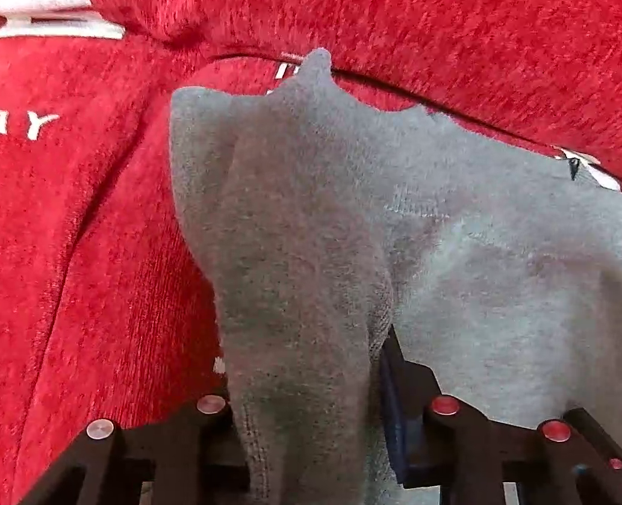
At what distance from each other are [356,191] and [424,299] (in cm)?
6.1

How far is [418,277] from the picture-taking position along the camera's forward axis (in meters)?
0.168

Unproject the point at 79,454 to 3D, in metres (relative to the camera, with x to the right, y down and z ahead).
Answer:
(-0.048, 0.042, 0.058)

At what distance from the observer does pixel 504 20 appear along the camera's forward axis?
15.2cm

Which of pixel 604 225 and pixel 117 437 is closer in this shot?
pixel 117 437

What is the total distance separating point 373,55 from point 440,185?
8.9 centimetres

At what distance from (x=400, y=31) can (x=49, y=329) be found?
0.258m

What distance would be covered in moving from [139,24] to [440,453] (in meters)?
0.315

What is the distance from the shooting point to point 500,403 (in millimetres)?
148

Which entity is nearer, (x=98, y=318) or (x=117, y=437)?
(x=117, y=437)

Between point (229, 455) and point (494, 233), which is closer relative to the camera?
point (229, 455)

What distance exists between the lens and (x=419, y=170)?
0.200 meters

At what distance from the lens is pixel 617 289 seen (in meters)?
0.192

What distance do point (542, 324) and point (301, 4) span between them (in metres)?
0.226

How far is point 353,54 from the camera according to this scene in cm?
20.5

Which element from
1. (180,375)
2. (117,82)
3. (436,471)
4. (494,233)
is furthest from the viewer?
(117,82)

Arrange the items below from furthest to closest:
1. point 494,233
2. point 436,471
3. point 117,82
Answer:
point 117,82, point 494,233, point 436,471

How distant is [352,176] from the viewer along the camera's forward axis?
181 mm

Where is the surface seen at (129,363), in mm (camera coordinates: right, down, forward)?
(-89, 55, 161)

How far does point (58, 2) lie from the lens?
7.34 inches

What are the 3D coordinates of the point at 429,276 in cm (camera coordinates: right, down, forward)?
(5.6, 1.2, 16.9)

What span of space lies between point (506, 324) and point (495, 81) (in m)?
0.145

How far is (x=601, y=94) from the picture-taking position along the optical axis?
0.166 meters
